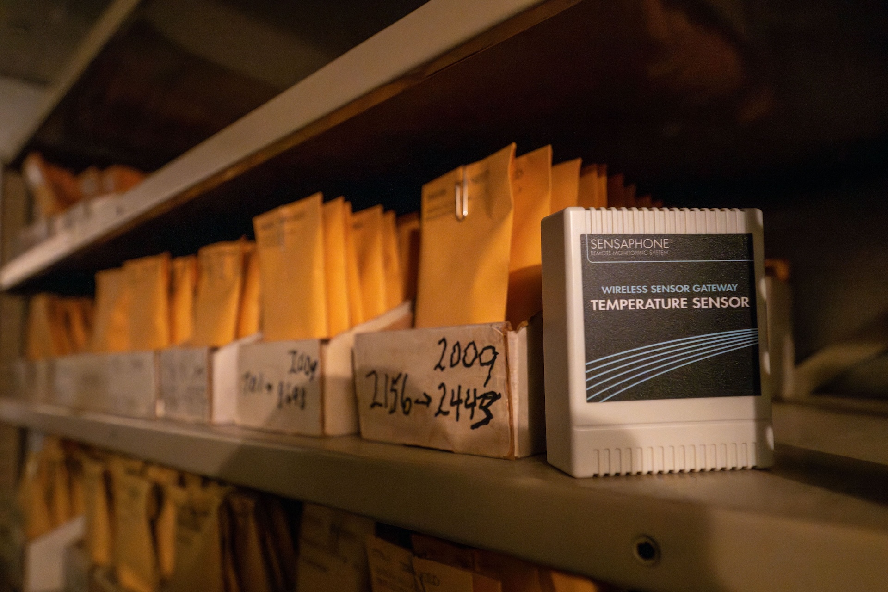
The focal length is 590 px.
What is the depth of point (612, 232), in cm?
25.8
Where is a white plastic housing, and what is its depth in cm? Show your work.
Pixel: (655, 418)
Endpoints: (593, 210), (676, 469)
Size in the image = sqrt((676 - 593)^2 + (469 - 210)^2) = 272 px
Physical size: about 11.7 cm
Distance from the camera = focal length * physical size / size in the image = 590 * 11.7 / 272 = 25.4 cm
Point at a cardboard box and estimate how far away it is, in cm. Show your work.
Pixel: (454, 389)
Endpoints: (356, 382), (543, 394)
Size in the image = sqrt((543 - 356)^2 + (394 - 382)^2) = 187 px
Physical size: about 9.5 cm
Distance from the camera = focal length * physical size / size in the image = 590 * 9.5 / 187 = 30.0 cm
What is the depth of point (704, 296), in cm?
26.0
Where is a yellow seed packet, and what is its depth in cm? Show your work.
Pixel: (465, 243)
Endpoints: (451, 325), (483, 160)
Size in the image = sqrt((483 - 451)^2 + (325 - 160)^2) = 168 px
Physical size: about 9.7 cm
Distance from the camera = focal length * physical size / size in the image = 590 * 9.7 / 168 = 34.1 cm
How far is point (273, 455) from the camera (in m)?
0.35
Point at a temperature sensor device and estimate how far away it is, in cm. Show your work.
Pixel: (655, 341)
Endpoints: (644, 208), (668, 471)
Size in the image = sqrt((668 - 644)^2 + (471 - 208)^2) = 264 px
Physical size: about 11.5 cm
Distance from the camera = focal length * physical size / size in the image = 590 * 11.5 / 264 = 25.7 cm
